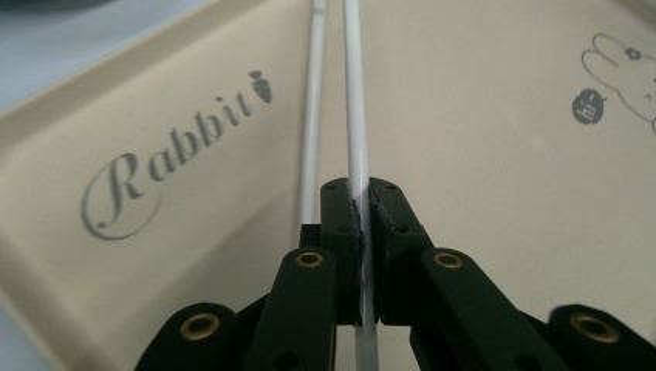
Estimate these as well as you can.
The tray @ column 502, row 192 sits 165 mm from the camera.
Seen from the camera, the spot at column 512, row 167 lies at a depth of 172 mm.
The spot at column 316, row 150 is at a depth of 157 mm.
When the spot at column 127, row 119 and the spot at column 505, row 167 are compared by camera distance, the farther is the spot at column 505, row 167.
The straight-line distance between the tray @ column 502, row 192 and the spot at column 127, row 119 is 179 mm.
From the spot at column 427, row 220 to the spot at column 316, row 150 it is 60 mm.
